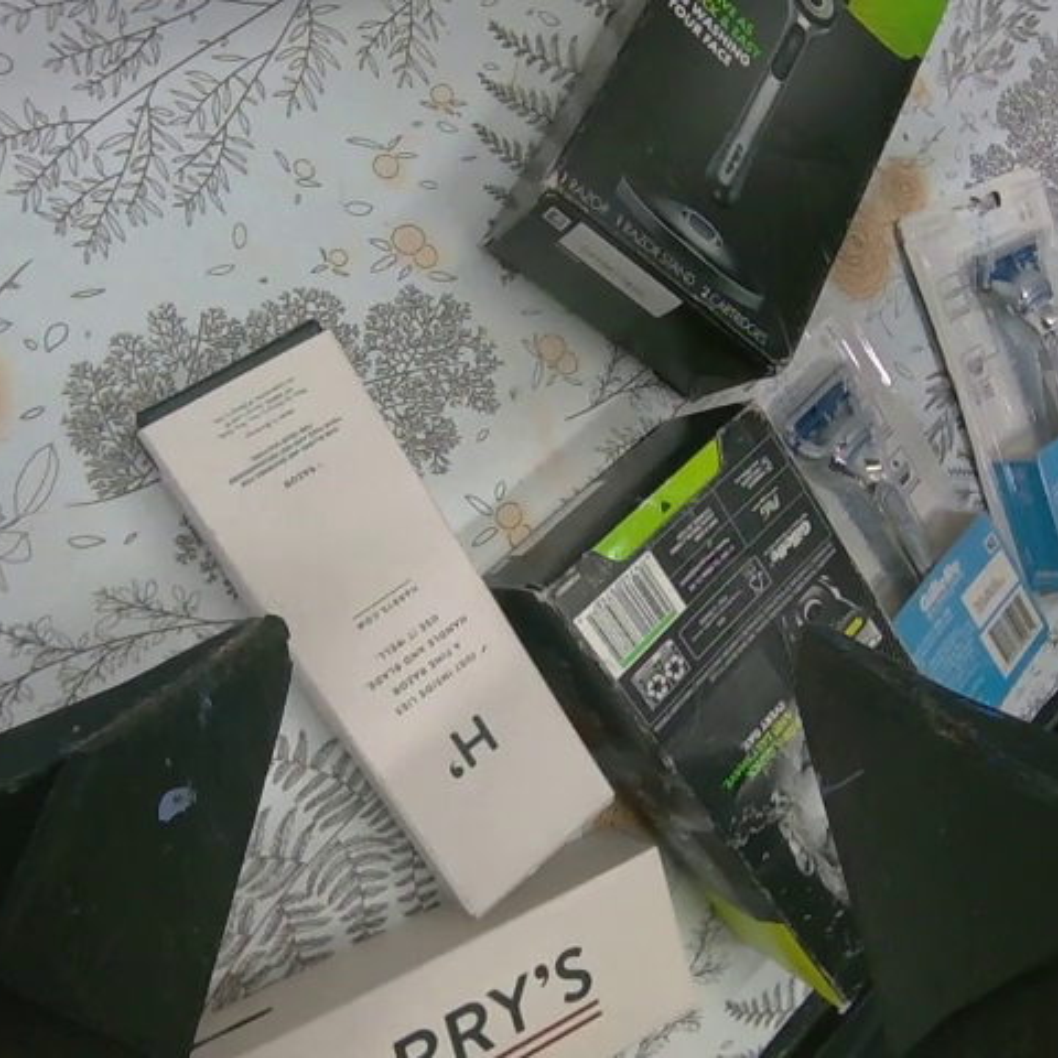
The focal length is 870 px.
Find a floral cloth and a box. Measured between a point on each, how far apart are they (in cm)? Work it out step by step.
Floral cloth: at (115, 192), depth: about 24.3 cm
Box: at (278, 452), depth: about 22.8 cm
Offset in the image plane: about 9.2 cm
Depth offset = 24.3 - 22.8 = 1.5 cm
Total distance = sqrt(offset in the image plane^2 + depth offset^2) = sqrt(9.2^2 + 1.5^2) = 9.3 cm
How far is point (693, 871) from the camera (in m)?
0.303
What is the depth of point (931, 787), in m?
0.097
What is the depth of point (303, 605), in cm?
23.0
